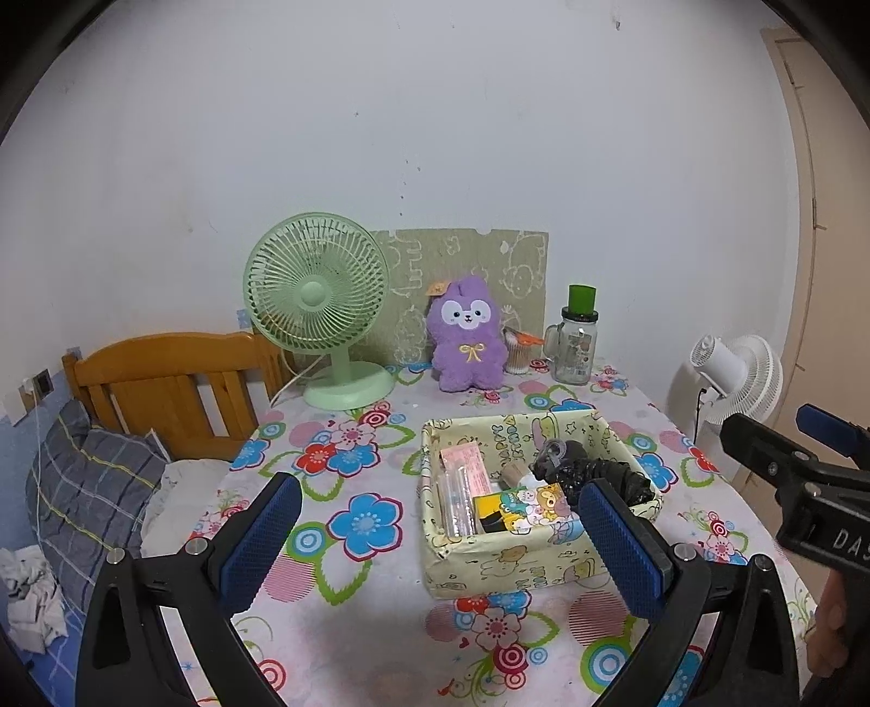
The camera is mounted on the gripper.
Width of the purple plush toy greater than 0.07 m? (Y/N) Y
The filled box — depth, in meters? Answer in a sentence. The camera's distance to the filled box comes out to 0.253 m.
